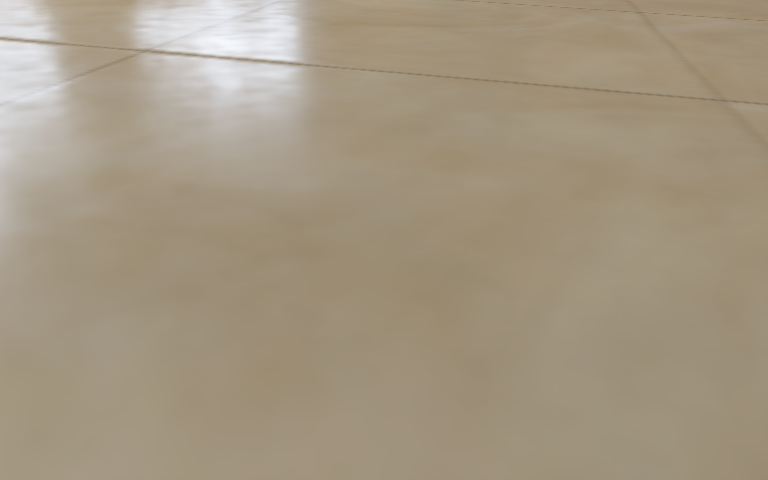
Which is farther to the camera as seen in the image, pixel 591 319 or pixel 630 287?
pixel 630 287

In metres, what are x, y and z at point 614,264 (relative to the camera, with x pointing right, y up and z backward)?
(0.137, -0.015, -0.394)

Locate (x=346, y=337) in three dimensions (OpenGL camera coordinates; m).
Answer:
(-0.018, -0.047, -0.319)

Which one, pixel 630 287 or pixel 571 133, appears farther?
pixel 571 133

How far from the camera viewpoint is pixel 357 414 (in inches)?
10.69

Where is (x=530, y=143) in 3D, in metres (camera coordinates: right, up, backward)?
(0.130, 0.086, -0.588)

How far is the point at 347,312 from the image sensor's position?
0.338m

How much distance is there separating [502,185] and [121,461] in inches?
13.28

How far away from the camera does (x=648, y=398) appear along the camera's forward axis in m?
0.287

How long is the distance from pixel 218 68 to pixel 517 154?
0.410 m

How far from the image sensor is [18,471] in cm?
23.9

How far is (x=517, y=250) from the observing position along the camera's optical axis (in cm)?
40.6

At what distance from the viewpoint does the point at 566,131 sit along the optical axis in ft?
2.046

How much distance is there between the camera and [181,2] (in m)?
1.249

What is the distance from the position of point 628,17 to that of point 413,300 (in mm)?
1149

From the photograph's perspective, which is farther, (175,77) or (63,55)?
(63,55)

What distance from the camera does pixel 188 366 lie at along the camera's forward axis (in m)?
0.295

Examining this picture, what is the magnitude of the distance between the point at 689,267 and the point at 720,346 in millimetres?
81

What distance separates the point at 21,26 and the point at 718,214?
0.973 m

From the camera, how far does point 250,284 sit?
0.359 metres

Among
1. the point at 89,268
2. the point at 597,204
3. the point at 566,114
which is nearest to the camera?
the point at 89,268

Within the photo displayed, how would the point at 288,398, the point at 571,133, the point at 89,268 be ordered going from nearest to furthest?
the point at 288,398, the point at 89,268, the point at 571,133

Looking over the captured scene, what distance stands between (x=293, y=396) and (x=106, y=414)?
0.244ft
